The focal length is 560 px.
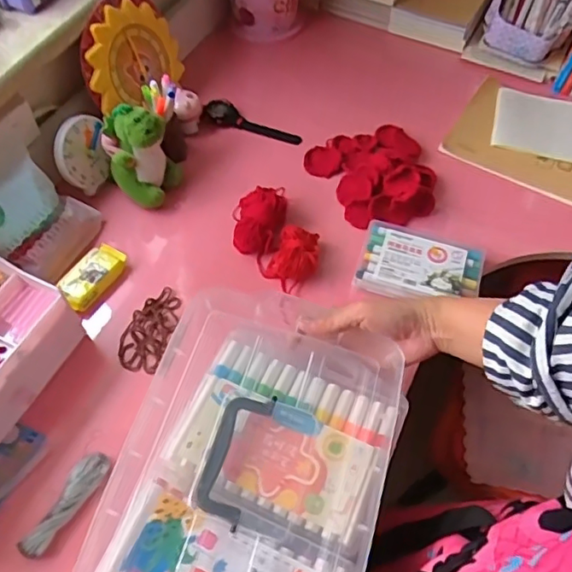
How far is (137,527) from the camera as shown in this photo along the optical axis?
1.473 feet

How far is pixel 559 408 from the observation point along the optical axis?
1.391 feet

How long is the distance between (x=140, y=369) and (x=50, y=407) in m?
0.100

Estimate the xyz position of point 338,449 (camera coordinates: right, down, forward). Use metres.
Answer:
(0.046, 0.143, 0.487)

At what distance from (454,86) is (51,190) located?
65.7 centimetres

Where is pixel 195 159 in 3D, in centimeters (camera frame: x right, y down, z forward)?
(-13.5, -18.8, 82.6)

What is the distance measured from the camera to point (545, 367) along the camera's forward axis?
41.4 centimetres

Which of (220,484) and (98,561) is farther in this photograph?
(220,484)

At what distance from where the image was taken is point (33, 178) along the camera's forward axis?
65.7 cm

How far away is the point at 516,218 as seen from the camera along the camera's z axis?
1.021 meters

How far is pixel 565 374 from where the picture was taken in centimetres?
41.1

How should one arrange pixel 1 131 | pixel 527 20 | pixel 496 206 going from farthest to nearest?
pixel 496 206 > pixel 527 20 > pixel 1 131

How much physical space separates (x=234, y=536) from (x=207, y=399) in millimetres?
120

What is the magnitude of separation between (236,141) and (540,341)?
1.801 feet

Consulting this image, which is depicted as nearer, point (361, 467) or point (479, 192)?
point (361, 467)

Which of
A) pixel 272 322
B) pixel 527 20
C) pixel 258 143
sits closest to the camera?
pixel 272 322

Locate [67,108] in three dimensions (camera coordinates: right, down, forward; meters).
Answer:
(-0.283, -0.230, 0.722)

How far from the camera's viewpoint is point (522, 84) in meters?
0.878

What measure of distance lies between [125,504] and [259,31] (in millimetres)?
804

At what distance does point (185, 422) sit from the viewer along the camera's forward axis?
492 mm

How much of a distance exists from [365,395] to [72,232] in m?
0.413

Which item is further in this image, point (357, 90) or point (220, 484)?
point (357, 90)

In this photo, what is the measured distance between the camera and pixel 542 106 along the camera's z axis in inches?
34.18
